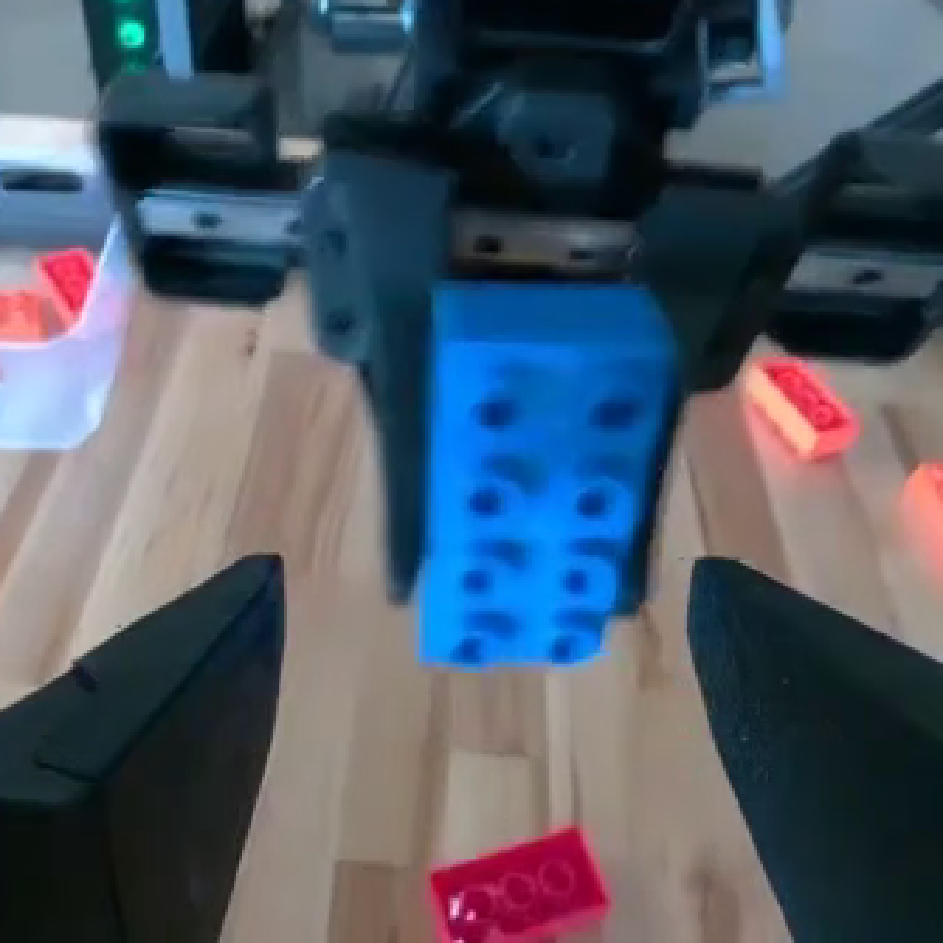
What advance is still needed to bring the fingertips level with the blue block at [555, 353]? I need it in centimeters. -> 2
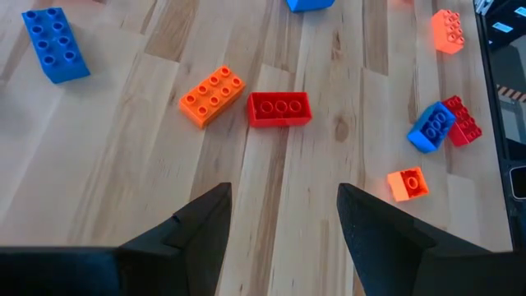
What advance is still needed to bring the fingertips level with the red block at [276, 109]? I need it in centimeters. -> 18
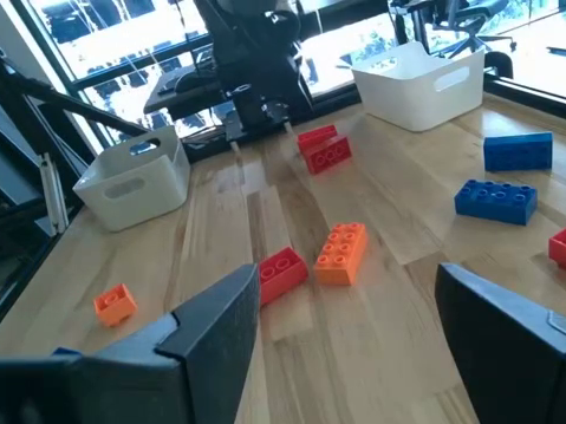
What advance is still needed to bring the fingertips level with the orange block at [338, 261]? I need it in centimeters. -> 20
